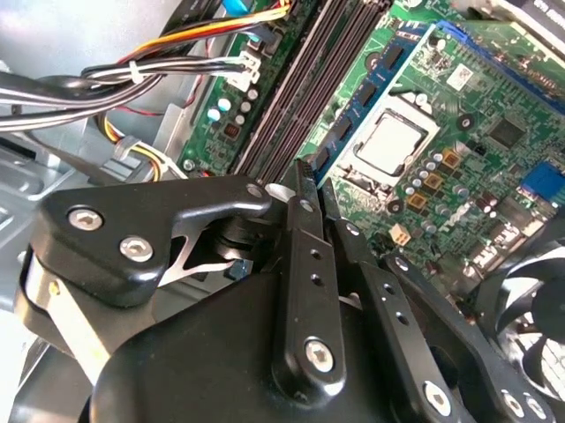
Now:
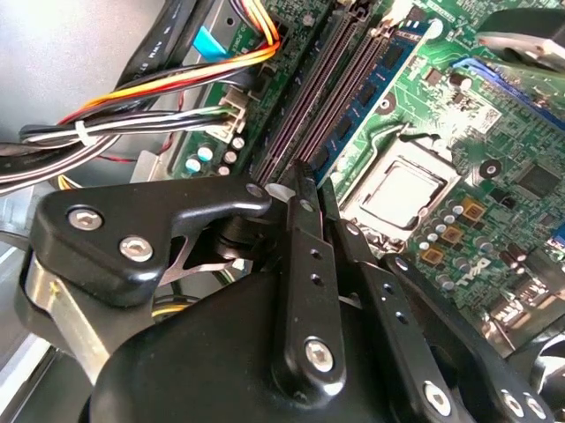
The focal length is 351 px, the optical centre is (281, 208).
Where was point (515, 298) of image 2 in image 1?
[490, 244]
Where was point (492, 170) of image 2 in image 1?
[466, 123]
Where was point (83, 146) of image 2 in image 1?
[133, 84]
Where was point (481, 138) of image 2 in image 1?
[456, 95]
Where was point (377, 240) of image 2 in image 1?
[369, 186]
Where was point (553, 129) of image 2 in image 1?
[517, 87]
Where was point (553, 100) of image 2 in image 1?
[508, 52]
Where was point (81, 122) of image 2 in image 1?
[134, 62]
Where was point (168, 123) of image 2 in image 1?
[200, 66]
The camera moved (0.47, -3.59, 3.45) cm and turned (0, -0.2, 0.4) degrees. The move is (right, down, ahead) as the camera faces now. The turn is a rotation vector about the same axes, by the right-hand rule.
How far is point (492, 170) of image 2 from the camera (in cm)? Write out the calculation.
Match in image 1: (466, 123)
Lens distortion: small
Corrected for the turn = (466, 123) rotated by (0, 0.2, -0.4) degrees = (467, 122)
Disparity in y = 122 - 170 = -48 px
Pixels from centre = 122 - 208 = -86 px
Depth = (focal length · move down - pixels from centre · move ahead) / disparity = (351 · (-3.59) - (-86) · 3.45) / (-48) = (-1260.09 - (-296.7)) / (-48) = -963.39 / (-48) = 20.1 cm
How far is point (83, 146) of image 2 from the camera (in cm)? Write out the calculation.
Match in image 1: (133, 84)
Lens distortion: small
Corrected for the turn = (133, 84) rotated by (0, 0.2, -0.4) degrees = (134, 85)
Disparity in y = 85 - 146 = -61 px
Pixels from centre = 85 - 208 = -123 px
Depth = (focal length · move down - pixels from centre · move ahead) / disparity = (351 · (-3.59) - (-123) · 3.45) / (-61) = (-1260.09 - (-424.35)) / (-61) = -835.74 / (-61) = 13.7 cm
